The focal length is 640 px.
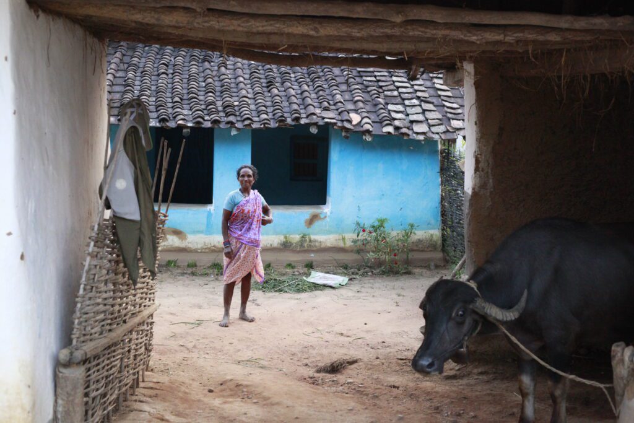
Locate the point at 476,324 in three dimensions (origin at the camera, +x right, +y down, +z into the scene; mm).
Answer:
(997, 709, 4023)

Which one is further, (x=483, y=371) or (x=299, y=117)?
(x=299, y=117)

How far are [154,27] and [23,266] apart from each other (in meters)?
1.84

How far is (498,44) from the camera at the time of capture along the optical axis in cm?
443

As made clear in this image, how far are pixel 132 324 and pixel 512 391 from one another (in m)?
3.05

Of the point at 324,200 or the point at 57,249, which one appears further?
the point at 324,200

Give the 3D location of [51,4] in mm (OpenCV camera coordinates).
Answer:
(-1452, -1132, 3512)

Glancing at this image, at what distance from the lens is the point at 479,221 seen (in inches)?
215

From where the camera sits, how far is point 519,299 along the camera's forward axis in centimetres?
425

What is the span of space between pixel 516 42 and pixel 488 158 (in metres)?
1.26

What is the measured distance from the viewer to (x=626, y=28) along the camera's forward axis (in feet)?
13.0

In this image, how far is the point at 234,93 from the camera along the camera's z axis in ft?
37.2

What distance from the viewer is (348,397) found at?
5.20m

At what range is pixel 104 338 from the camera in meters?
3.93

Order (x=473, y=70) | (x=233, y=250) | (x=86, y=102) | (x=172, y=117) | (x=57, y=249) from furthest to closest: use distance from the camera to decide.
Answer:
(x=172, y=117) → (x=233, y=250) → (x=473, y=70) → (x=86, y=102) → (x=57, y=249)

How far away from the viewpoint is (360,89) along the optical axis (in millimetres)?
11992

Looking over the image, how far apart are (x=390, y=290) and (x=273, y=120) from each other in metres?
3.37

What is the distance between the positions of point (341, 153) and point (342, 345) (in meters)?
5.34

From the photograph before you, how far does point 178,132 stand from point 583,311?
32.8 feet

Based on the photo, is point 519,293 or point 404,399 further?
point 404,399

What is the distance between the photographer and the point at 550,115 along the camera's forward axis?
18.1ft

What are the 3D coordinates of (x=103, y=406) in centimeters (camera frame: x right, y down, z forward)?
(-134, 122, 403)

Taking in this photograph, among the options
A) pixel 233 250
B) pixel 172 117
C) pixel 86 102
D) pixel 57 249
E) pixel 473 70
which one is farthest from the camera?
pixel 172 117
